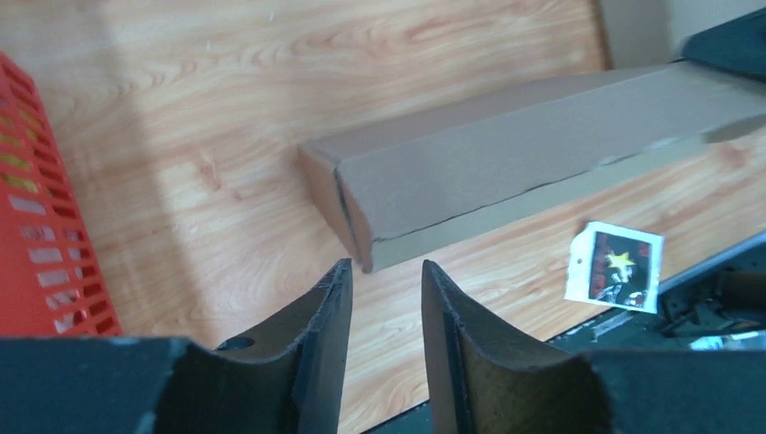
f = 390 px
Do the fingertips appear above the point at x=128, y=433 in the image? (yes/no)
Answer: Yes.
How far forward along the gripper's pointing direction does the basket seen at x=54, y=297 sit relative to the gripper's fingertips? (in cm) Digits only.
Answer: 3.4
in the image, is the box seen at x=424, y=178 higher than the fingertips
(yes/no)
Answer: Yes.
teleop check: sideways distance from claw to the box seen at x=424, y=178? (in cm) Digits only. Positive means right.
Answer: +1.8
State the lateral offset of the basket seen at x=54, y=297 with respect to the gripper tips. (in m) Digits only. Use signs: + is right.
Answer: -0.210
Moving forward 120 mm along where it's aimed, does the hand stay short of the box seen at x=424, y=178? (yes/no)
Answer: No.
